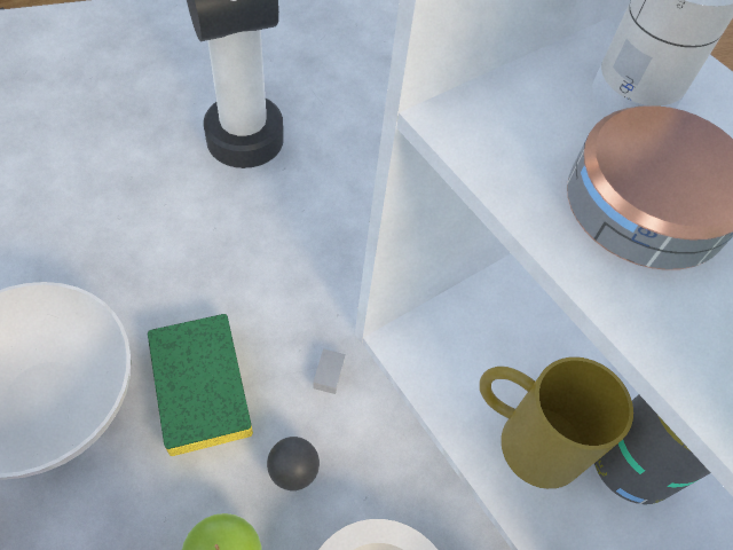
### Distance from the mug at pixel column 570, row 409 to the bowl at pixel column 21, row 380? Don't use digits.
forty-eight centimetres

### Now find how far the ball at pixel column 293, row 463 is from the can at pixel column 661, row 187. Don't use digits.
thirty-four centimetres

### Find the distance between the ball at pixel column 293, row 463 and the camera. Don't use digits.
fifty-four centimetres

### How far is it from the spot at pixel column 176, row 336 over to the spot at pixel column 265, row 497? Don't use digits.
sixteen centimetres

